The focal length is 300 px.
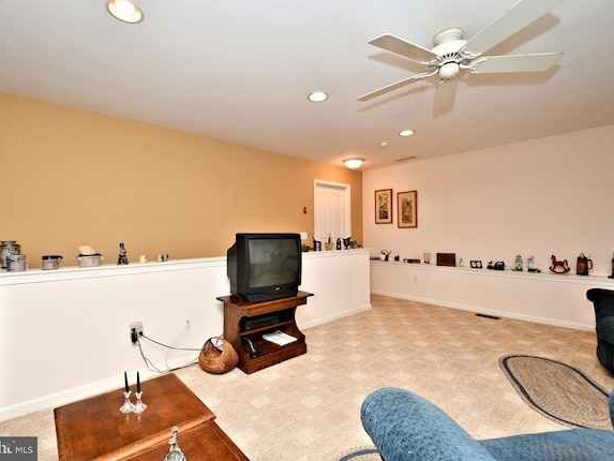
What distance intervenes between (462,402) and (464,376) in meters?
0.43

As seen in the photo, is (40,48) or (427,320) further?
(427,320)

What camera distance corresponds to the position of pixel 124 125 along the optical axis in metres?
3.17

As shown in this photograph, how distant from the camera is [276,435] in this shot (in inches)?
70.8

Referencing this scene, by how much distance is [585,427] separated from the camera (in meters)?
1.80

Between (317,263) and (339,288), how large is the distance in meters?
0.58

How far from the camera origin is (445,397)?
2198 millimetres

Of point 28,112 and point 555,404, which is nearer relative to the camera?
point 555,404

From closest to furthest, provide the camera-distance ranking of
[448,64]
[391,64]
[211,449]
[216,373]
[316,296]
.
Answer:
1. [211,449]
2. [448,64]
3. [391,64]
4. [216,373]
5. [316,296]

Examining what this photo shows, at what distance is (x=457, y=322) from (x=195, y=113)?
4100 millimetres

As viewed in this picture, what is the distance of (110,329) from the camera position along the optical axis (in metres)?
2.39

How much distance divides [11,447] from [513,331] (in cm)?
449

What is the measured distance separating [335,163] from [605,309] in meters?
3.93

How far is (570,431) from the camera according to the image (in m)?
1.10

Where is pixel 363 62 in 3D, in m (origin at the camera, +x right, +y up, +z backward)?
(0.41, 1.21, -2.14)

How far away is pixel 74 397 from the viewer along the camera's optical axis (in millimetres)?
2219

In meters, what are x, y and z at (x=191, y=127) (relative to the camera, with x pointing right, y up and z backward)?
(-1.34, 1.20, -3.42)

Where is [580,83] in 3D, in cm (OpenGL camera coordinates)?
(228, 123, -249)

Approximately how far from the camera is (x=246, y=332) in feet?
9.02

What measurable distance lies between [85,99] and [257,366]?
2.86m

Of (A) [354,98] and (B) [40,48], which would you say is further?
(A) [354,98]

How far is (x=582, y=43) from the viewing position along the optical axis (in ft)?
6.38

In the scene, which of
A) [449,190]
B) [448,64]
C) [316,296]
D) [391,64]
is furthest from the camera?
[449,190]
